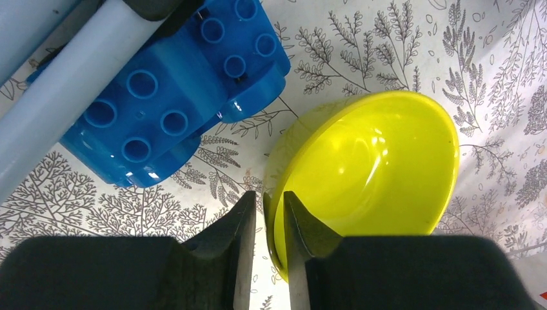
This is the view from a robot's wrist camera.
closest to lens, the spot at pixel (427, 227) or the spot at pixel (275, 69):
the spot at pixel (275, 69)
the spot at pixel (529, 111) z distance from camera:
245 mm
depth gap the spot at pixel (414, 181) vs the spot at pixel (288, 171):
55 mm
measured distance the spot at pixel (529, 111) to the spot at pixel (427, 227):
181 mm
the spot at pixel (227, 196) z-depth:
163 mm
